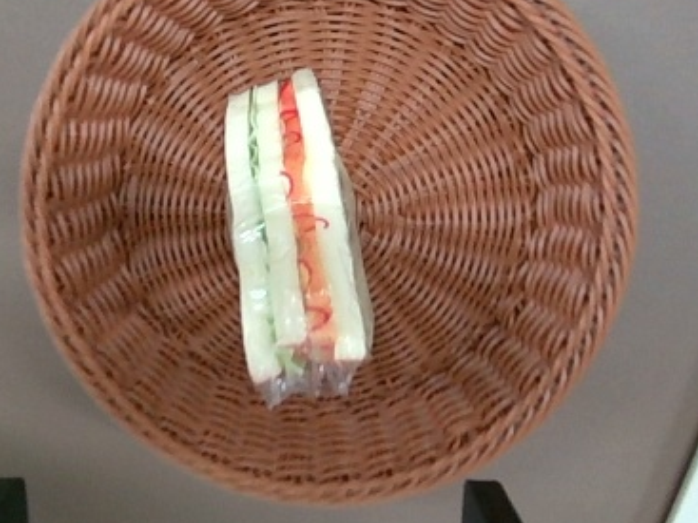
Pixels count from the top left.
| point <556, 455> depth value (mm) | 441 |
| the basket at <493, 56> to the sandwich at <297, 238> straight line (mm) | 145 |
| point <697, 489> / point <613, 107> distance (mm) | 246 |
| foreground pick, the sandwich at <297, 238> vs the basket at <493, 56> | sandwich |
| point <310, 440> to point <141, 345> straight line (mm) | 105 |
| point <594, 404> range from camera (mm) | 434 |
